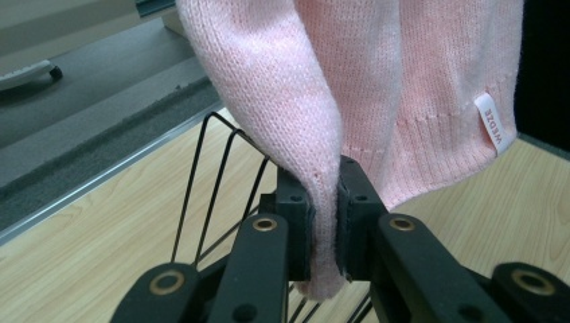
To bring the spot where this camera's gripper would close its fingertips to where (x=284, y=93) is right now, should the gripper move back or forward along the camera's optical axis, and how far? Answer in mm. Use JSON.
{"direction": "back", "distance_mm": 39}

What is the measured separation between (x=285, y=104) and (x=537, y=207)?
1.434 feet

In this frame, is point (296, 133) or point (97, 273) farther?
point (97, 273)

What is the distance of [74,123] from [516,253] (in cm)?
154.5

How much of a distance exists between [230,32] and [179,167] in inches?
13.99

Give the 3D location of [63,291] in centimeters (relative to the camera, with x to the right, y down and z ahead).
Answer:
(-22.6, 13.2, 29.4)

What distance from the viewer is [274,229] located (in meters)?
0.068

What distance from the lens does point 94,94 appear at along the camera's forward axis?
1396 millimetres

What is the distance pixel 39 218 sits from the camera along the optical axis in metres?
0.978

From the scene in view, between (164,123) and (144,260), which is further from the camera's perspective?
(164,123)

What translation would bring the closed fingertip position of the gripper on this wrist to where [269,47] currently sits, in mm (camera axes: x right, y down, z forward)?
(-14, -36, -41)

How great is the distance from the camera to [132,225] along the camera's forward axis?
34.2 cm

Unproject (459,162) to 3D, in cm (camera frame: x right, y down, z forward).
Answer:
(9.9, 0.0, 16.5)

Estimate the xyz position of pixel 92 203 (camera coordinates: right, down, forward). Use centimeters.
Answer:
(-24.0, 5.2, 35.9)

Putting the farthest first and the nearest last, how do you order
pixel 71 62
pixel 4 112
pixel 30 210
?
pixel 71 62, pixel 4 112, pixel 30 210

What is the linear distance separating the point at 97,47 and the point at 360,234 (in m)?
2.040

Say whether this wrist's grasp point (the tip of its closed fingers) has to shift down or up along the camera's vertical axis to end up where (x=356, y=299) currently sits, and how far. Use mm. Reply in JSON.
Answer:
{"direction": "down", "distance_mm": 132}

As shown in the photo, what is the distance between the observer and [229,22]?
69 mm

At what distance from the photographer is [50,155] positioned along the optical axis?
1162 mm

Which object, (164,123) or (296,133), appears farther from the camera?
(164,123)

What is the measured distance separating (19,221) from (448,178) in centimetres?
130.1

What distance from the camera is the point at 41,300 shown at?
289 millimetres

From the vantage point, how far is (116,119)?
4.248ft

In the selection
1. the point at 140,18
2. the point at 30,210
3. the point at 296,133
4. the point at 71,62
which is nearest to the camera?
the point at 296,133

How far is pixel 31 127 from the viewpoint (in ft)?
4.113

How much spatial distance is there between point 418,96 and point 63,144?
1444 mm

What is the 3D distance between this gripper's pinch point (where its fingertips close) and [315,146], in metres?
0.036
